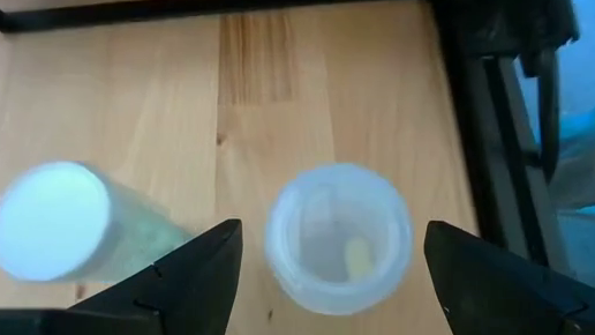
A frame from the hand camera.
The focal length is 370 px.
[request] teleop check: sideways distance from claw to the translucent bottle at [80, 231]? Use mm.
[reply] Something like 56 millimeters left.
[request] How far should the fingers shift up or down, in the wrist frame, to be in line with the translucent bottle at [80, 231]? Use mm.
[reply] 18 millimeters up relative to the gripper axis.
